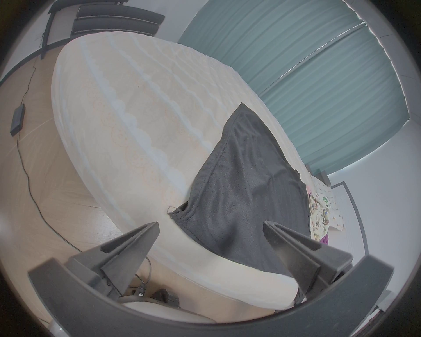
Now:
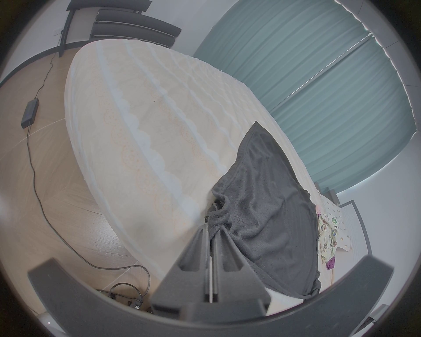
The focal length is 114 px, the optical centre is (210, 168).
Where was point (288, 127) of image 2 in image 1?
[278, 110]
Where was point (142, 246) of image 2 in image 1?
[133, 216]
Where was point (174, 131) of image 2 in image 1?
[159, 112]
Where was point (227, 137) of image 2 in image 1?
[211, 117]
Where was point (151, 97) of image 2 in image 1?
[136, 83]
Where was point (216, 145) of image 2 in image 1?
[200, 124]
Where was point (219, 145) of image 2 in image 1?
[203, 124]
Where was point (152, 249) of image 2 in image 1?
[143, 218]
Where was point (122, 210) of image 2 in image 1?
[114, 184]
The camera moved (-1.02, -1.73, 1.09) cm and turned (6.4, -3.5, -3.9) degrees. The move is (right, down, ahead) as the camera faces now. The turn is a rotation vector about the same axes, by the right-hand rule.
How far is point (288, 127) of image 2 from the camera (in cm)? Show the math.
Same point in image 1: (278, 110)
Lens distortion: too large to triangulate
Estimated depth ~ 131.8 cm
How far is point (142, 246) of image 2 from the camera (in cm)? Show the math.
Same point in image 1: (133, 216)
Lens distortion: too large to triangulate
Estimated depth ~ 7.8 cm
